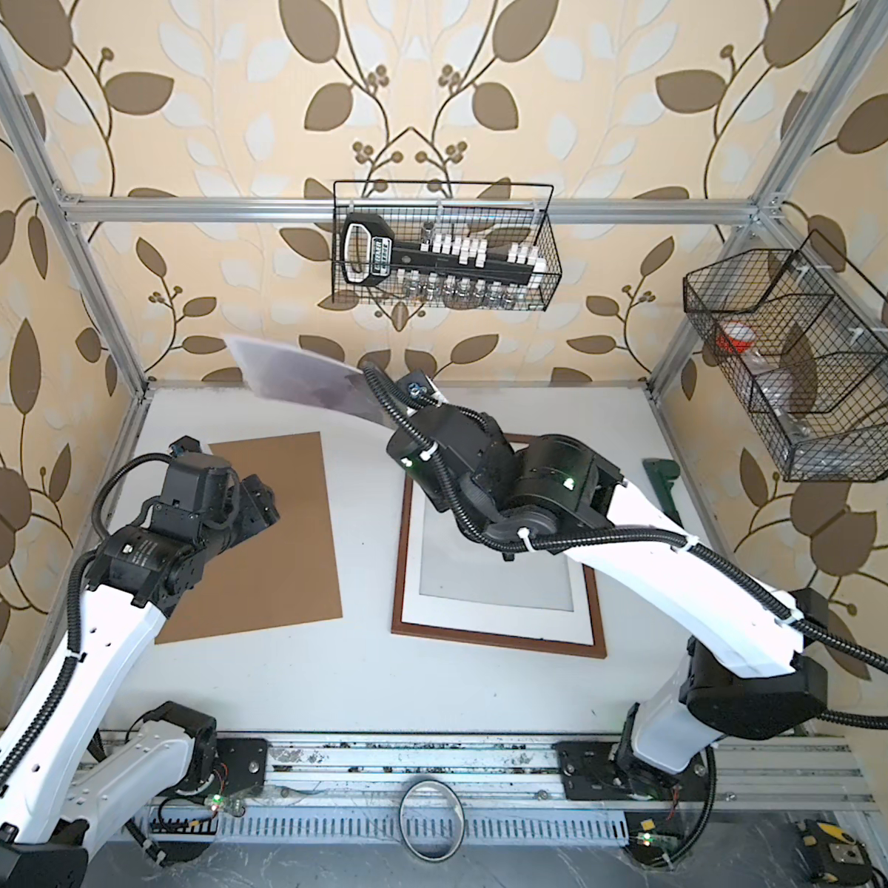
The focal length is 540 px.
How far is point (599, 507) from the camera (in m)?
0.404
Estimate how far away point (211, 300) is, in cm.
109.5
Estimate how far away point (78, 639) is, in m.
0.445
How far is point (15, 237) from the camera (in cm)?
85.4
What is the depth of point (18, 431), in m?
0.866
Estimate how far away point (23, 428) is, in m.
0.871
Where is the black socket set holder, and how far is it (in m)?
(371, 251), 0.862 m
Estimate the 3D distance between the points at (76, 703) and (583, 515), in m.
0.410
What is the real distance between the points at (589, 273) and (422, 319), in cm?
32.9
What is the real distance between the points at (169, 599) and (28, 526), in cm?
53.7
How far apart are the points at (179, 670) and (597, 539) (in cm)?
122.0
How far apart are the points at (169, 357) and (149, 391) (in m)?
0.105
